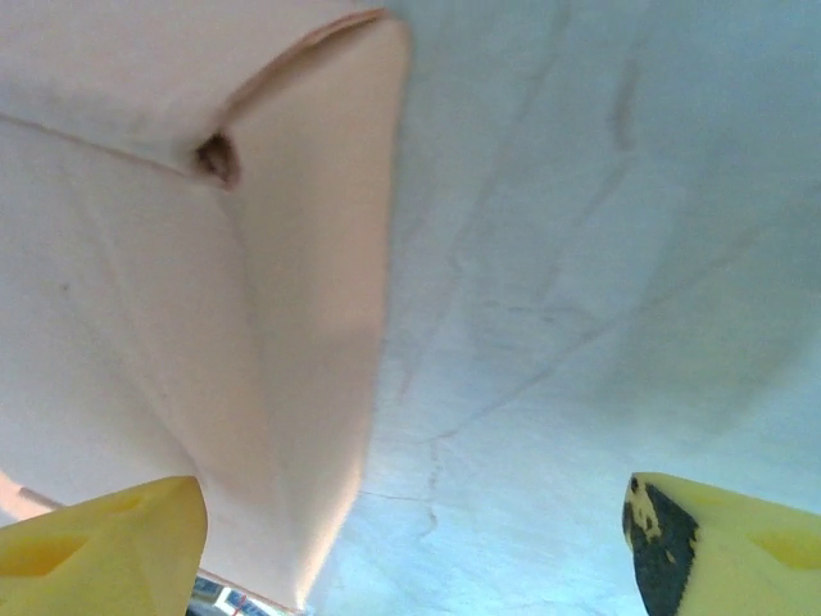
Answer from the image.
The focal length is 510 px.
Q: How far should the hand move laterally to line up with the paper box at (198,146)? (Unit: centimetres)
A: 1.8 to the left
